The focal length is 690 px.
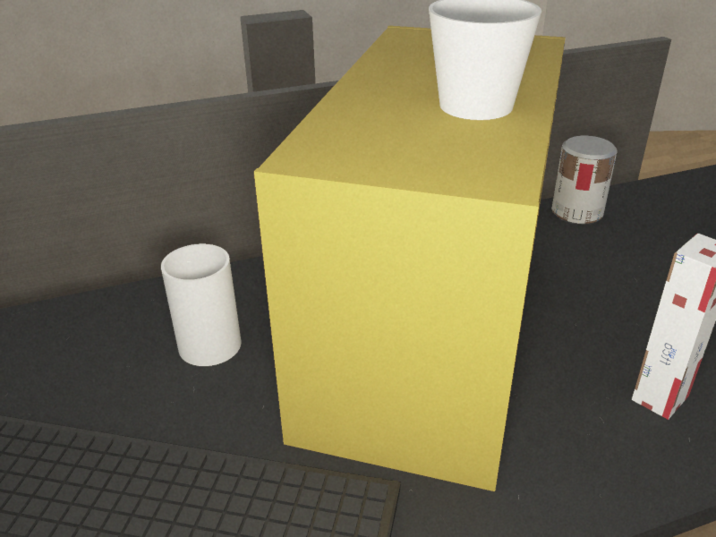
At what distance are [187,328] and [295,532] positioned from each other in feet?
0.858

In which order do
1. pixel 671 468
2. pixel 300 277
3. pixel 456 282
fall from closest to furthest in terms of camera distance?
pixel 456 282, pixel 300 277, pixel 671 468

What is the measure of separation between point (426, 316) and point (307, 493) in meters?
0.198

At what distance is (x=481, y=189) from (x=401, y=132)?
0.368 feet

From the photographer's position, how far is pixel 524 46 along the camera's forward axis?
0.549 m

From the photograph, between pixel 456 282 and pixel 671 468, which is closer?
pixel 456 282

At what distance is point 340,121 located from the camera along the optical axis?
22.95 inches

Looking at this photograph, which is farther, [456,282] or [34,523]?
[34,523]

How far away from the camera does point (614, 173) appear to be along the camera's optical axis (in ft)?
4.521

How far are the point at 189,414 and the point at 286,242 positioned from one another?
0.268 metres

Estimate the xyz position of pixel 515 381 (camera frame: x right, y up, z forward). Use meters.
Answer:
(0.168, -0.121, 0.738)

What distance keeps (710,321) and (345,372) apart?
345 millimetres

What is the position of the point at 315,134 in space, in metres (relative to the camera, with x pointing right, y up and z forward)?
(-0.034, 0.108, 0.560)

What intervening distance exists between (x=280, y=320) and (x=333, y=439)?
140 mm

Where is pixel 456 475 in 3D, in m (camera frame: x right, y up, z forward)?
(0.089, -0.187, 0.625)

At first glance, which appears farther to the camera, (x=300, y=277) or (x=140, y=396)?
(x=140, y=396)

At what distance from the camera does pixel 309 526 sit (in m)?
0.577

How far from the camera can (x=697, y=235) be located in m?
0.632

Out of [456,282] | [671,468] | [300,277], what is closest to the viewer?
[456,282]

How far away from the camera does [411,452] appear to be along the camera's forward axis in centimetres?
62.5

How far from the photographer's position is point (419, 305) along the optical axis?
1.740 feet

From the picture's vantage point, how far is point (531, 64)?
2.286 ft

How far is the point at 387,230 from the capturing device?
501 millimetres
